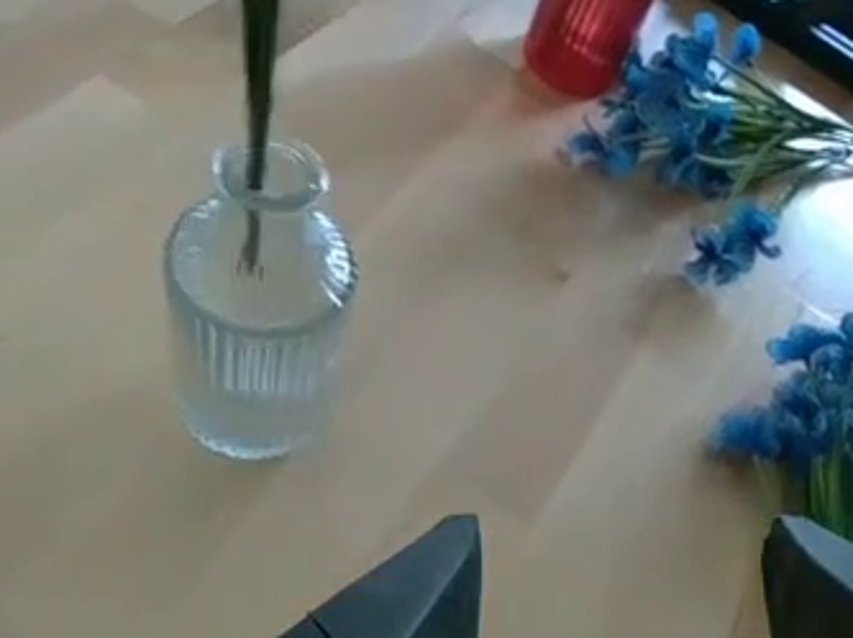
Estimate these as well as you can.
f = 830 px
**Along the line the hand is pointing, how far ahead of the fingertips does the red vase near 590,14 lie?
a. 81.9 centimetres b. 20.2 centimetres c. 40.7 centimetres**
c.

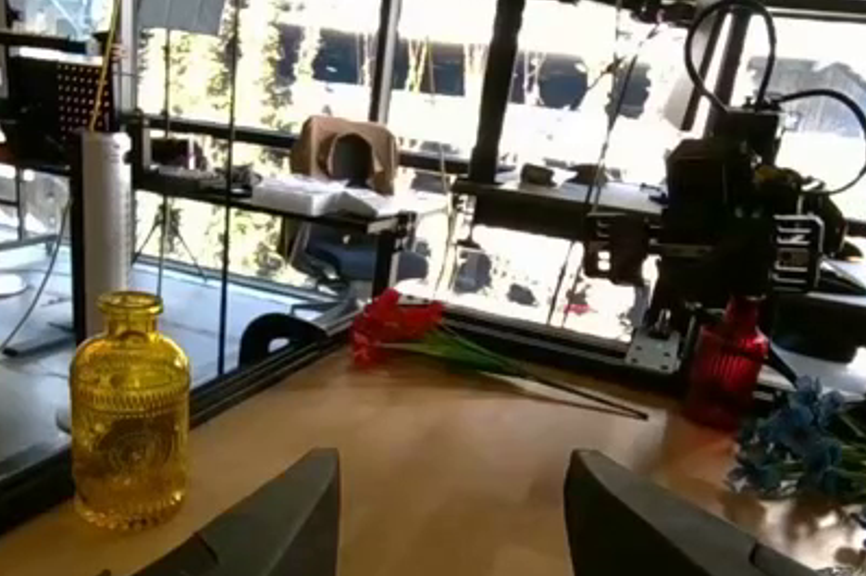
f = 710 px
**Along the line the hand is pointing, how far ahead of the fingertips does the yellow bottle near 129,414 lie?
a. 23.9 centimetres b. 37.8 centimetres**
a.

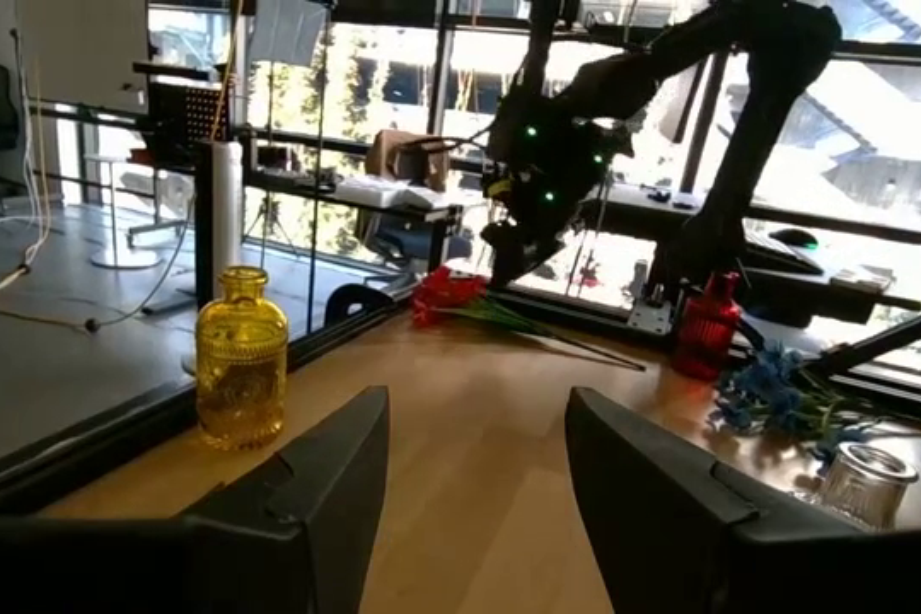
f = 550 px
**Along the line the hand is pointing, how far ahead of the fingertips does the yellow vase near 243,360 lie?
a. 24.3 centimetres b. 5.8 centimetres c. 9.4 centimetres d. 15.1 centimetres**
a.

